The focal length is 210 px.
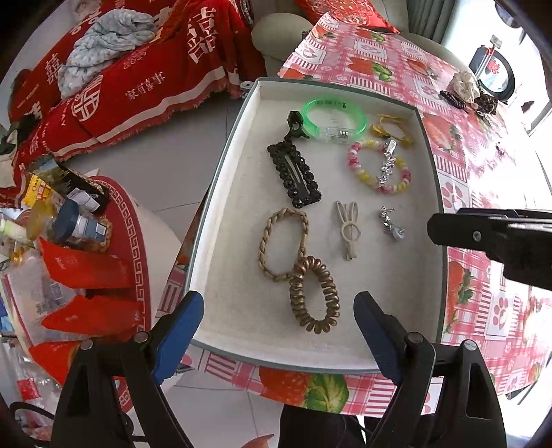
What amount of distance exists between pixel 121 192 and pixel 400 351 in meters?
0.636

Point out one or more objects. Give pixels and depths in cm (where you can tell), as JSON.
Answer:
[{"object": "yellow tie", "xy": [393, 129]}, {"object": "black barrette", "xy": [293, 174], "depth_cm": 19.3}, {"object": "white-lined tray", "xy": [221, 193], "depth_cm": 18.5}, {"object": "green bangle", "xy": [333, 119]}, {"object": "beaded bracelet", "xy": [380, 165]}]

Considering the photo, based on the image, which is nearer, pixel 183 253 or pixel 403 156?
pixel 183 253

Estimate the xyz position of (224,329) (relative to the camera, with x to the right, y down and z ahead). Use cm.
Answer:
(-4.6, 8.0, 16.5)

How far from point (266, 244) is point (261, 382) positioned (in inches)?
4.85

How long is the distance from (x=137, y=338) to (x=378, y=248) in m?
0.189

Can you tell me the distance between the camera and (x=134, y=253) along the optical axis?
404 millimetres

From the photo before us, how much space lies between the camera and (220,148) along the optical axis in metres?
0.875

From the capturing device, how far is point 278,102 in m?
0.236

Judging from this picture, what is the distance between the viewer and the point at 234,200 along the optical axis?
0.199 metres

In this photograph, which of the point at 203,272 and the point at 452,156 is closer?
the point at 203,272

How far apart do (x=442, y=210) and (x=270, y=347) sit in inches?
7.77

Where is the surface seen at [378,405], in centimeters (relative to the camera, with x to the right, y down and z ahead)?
(9.5, 16.1, 13.7)

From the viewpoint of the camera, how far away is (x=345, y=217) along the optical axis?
18.5 cm

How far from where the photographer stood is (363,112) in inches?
8.31

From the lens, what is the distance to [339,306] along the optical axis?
0.151 metres

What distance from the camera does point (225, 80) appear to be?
2.383ft

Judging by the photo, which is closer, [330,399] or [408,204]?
[330,399]
